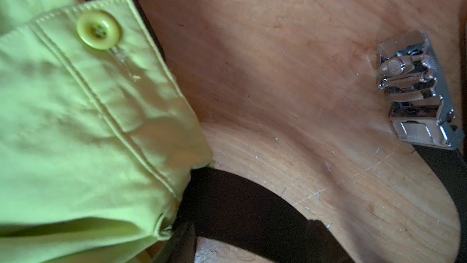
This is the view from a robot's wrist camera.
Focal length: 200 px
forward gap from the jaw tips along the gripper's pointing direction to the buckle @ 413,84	8.6 centimetres
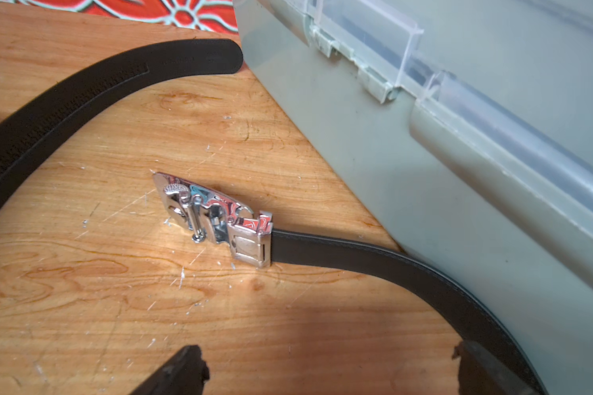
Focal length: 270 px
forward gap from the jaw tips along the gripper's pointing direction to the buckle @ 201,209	8.0 centimetres
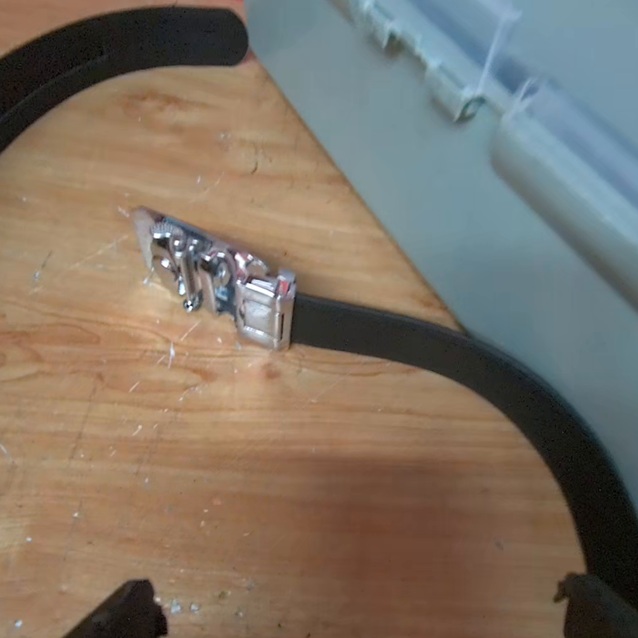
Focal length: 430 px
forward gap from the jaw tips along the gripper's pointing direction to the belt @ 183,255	12.4 centimetres
